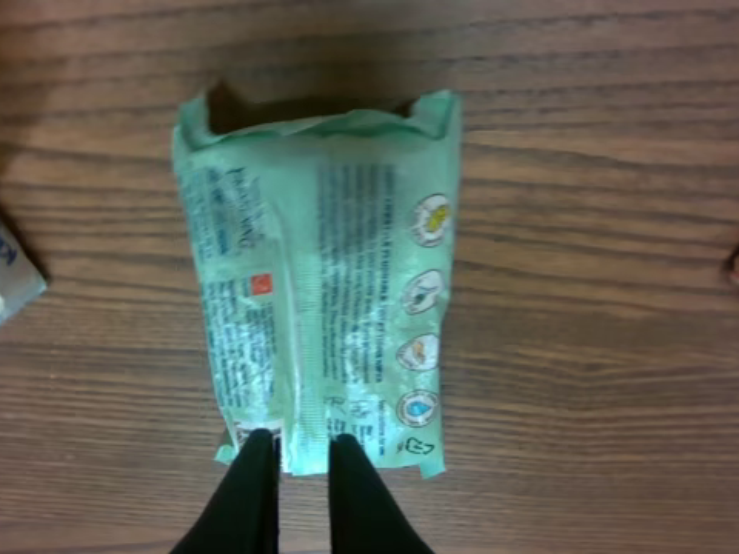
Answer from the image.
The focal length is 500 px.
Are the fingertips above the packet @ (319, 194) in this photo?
No.
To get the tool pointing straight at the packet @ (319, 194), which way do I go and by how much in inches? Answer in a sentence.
The sideways and vertical offset from the gripper's axis to the packet @ (319, 194) is 0.0 in to the right and 1.6 in up.
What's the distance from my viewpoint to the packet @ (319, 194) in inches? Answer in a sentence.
In this image, the depth of the packet @ (319, 194) is roughly 4.5 in.
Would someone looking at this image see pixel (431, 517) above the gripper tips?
No.
